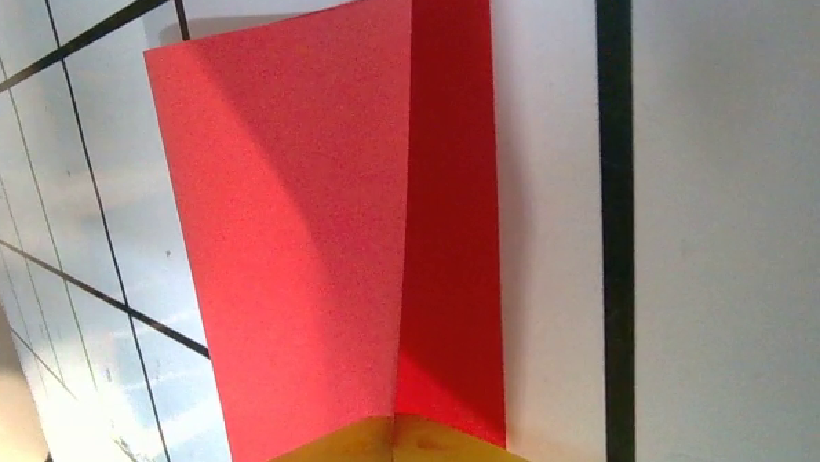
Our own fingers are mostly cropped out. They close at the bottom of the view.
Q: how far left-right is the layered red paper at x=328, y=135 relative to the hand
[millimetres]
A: Left: 11 mm.
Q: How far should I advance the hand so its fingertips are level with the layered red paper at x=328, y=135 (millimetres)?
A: 26 mm.
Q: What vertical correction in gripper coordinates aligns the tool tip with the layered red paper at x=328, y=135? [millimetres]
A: Up: 47 mm.
